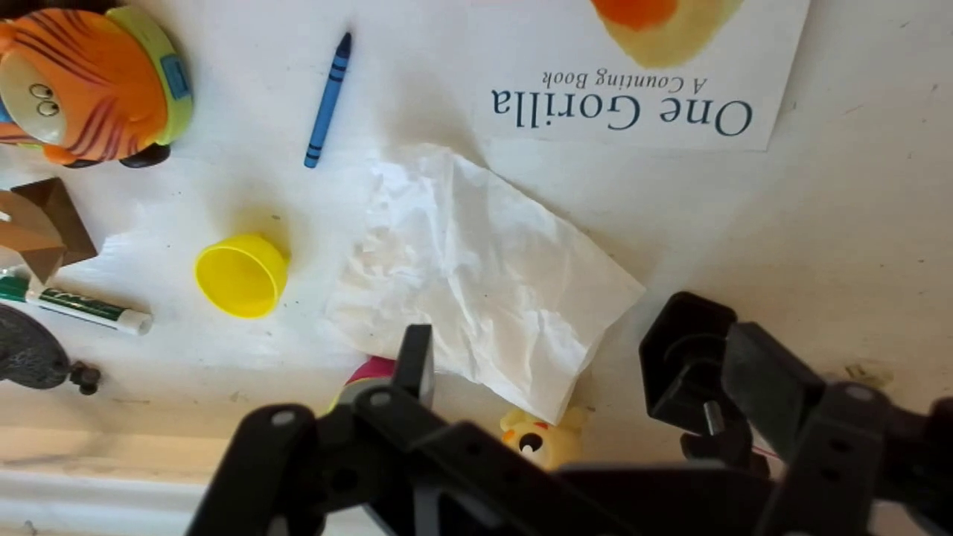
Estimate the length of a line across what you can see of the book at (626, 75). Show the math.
Actual size ≈ 15.9 cm
Edge pixels: (472, 75), (788, 75)
Size in pixels = 788 − 472 = 316 px
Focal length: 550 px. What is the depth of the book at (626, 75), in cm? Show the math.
Distance = focal length × actual size ÷ size in pixels = 550 × 15.9 ÷ 316 = 27.7 cm
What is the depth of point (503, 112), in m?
0.300
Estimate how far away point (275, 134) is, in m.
0.341
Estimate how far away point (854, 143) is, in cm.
29.5
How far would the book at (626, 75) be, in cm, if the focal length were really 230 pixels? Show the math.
Distance = focal length × actual size ÷ size in pixels = 230 × 15.9 ÷ 316 = 11.6 cm
